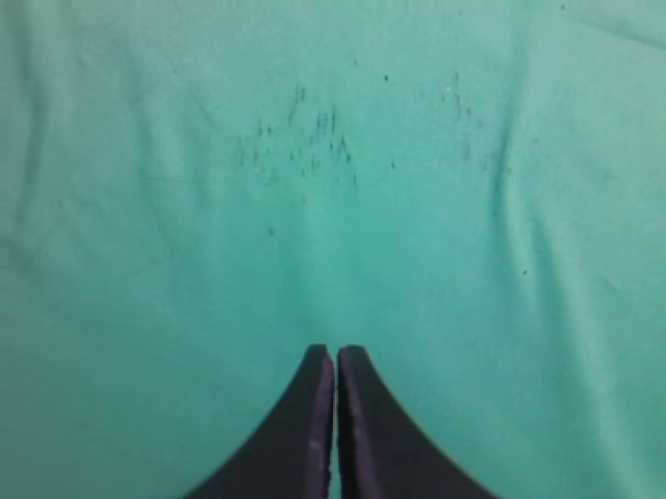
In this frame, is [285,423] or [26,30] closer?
[285,423]

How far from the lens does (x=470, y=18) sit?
0.253 meters

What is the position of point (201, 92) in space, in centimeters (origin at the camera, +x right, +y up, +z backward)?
(-6.7, 7.0, -25.7)

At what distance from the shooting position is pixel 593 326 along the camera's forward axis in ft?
0.746

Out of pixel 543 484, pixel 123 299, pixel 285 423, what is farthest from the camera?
pixel 123 299

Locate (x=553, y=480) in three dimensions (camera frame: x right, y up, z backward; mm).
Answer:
(93, -106, -219)

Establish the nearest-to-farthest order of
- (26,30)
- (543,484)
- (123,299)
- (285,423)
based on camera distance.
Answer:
1. (285,423)
2. (543,484)
3. (123,299)
4. (26,30)

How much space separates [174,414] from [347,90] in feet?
0.568

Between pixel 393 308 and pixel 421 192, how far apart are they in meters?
0.056

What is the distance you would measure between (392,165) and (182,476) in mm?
172

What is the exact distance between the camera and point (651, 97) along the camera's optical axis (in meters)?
0.241

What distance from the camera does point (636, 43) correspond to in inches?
9.67

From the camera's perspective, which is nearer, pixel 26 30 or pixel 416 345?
pixel 416 345

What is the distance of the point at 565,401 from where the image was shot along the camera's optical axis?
223 millimetres

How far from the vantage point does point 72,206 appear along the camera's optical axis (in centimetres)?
25.4

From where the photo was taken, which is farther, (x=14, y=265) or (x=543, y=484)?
(x=14, y=265)

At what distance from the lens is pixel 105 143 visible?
0.845 feet

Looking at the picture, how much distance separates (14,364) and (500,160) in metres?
0.249

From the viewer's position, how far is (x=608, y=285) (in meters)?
0.230

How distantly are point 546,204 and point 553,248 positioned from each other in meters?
0.021

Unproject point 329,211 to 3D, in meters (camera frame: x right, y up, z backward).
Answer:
(-0.003, 0.009, -0.244)

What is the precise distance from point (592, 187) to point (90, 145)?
0.244 m

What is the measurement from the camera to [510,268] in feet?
0.767
